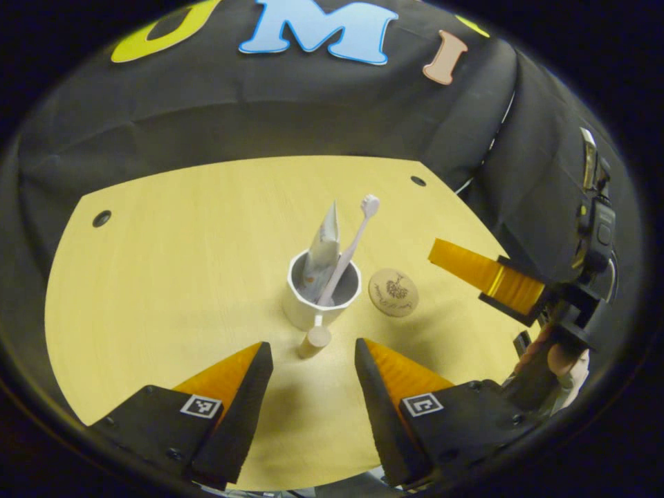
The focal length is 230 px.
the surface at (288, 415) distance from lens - 7.9 in
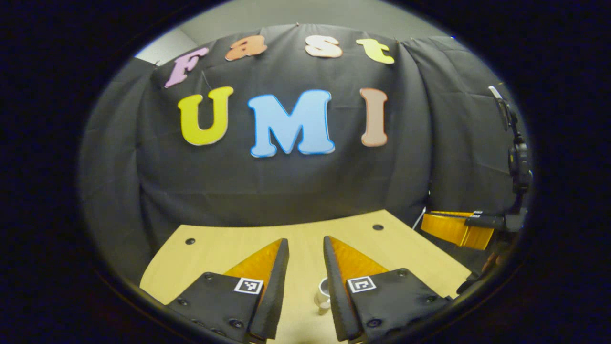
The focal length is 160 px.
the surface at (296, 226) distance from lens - 23.8 in
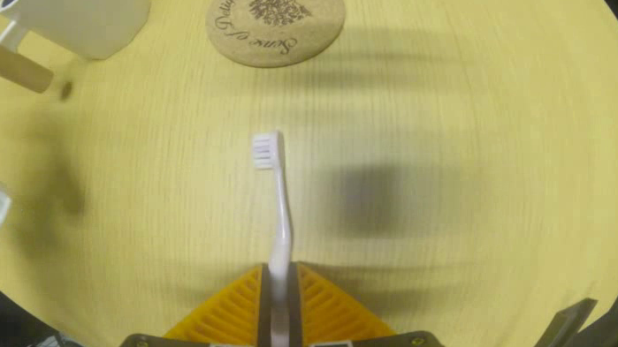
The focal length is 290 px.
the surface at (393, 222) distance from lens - 5.5 in
